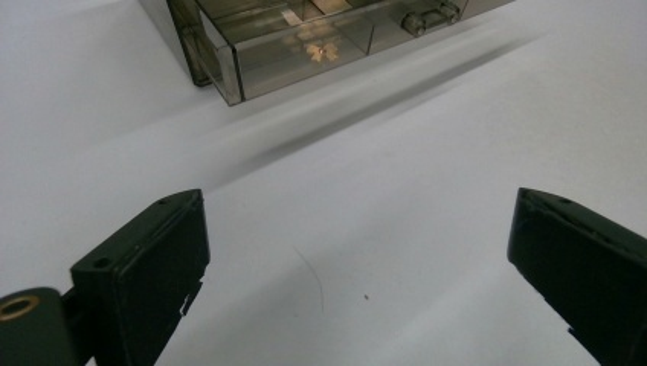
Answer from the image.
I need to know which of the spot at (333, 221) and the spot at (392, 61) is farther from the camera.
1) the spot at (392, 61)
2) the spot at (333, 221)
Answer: 1
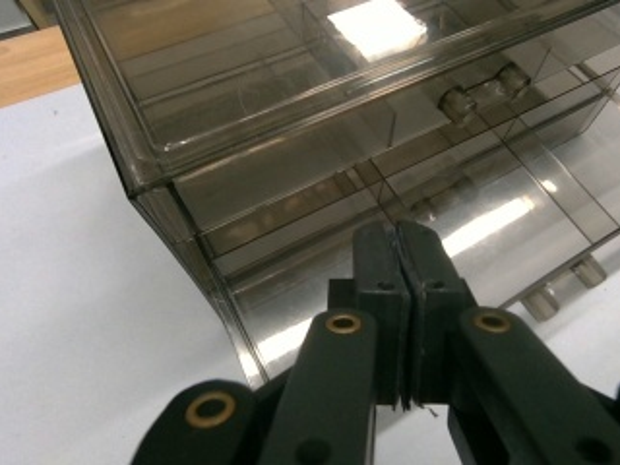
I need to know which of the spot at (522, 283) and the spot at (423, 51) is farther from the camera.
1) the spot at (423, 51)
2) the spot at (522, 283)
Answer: 2
